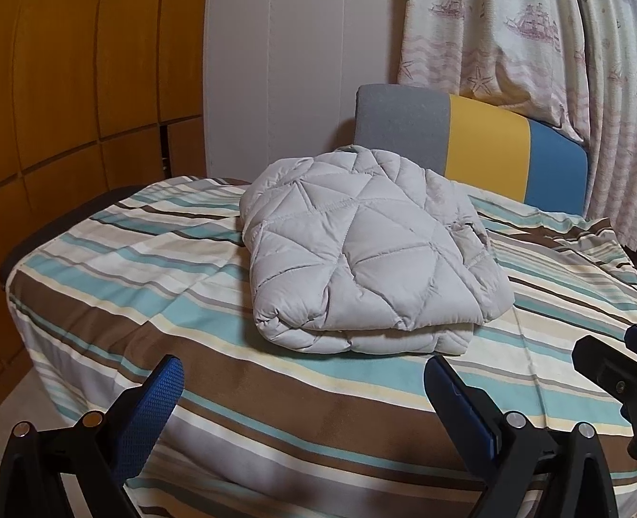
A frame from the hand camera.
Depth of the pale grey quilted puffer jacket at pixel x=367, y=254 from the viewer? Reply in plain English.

Roughly 27.6 cm from the viewpoint.

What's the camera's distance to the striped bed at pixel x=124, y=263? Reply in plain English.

That's 41.0 cm.

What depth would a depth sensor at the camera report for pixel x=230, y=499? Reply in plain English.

About 18.1 cm from the camera.

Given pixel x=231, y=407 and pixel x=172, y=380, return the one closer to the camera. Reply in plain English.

Pixel x=172, y=380 is the nearer one.

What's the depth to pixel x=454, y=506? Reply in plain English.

Somewhere near 15.1 cm.

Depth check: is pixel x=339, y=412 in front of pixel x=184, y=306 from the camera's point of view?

Yes

